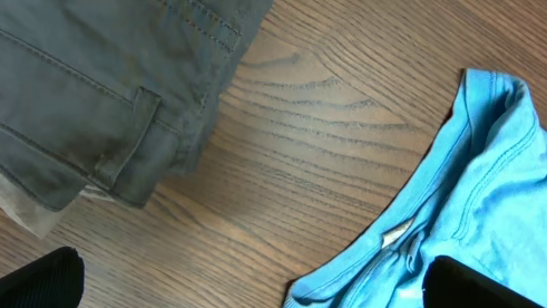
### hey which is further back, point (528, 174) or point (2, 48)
Point (528, 174) is the more distant one.

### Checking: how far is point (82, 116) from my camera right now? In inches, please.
It's roughly 6.0 in from the lens.

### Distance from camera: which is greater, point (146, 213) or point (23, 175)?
Point (146, 213), by depth.

